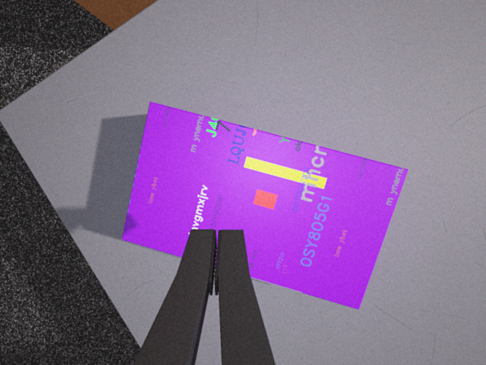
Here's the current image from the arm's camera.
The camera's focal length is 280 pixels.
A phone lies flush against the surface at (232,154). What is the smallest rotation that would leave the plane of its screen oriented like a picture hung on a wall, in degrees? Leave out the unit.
90

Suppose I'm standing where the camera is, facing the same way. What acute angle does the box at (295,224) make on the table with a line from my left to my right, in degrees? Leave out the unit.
15

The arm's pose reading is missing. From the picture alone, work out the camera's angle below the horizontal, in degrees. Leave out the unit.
81

